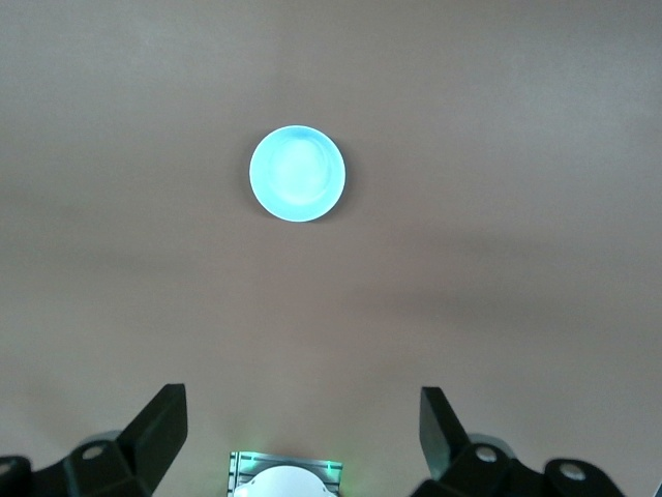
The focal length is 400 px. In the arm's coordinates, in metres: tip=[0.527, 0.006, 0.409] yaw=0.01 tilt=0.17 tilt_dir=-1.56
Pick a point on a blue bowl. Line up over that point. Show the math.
Blue bowl: pixel (297, 166)
Spot straight below the gripper: (321, 217)
Offset right in the picture ≈ -0.032 m
Offset up in the picture ≈ 0.061 m
Picture right, in the arm's axes = (cos(yaw), sin(yaw)) = (cos(0.01), sin(0.01)) = (1.000, 0.010)
Picture up, in the arm's axes = (-sin(yaw), cos(yaw)) = (-0.010, 1.000)
Move = offset right · picture right + offset up · picture up = -0.032 · (1.000, 0.010) + 0.061 · (-0.010, 1.000) = (-0.033, 0.061) m
Goal = tip + move = (0.527, 0.006) + (-0.033, 0.061) = (0.494, 0.067) m
Distance to move = √((-0.033)² + 0.061²) = 0.069 m
Lined up to begin with (within 0.02 m)? 0.069 ≥ 0.02, so no
